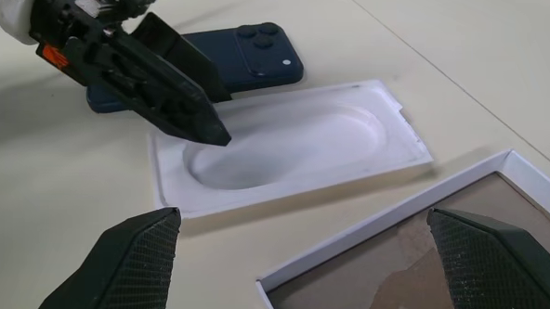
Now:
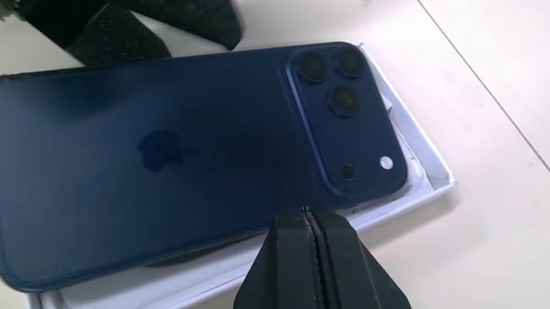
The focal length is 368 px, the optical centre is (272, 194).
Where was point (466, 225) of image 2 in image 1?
hidden
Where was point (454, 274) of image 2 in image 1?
hidden
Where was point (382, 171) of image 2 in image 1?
moved
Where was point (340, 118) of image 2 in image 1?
moved
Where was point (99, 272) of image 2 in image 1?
moved
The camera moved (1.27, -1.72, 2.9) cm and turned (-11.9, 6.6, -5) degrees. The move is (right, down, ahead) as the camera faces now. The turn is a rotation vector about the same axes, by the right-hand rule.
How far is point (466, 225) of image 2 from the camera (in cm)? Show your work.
In image 1: hidden, so can't triangulate
Depth ≈ 19.0 cm
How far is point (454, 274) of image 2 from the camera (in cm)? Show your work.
In image 1: hidden, so can't triangulate
Depth ≈ 17.7 cm
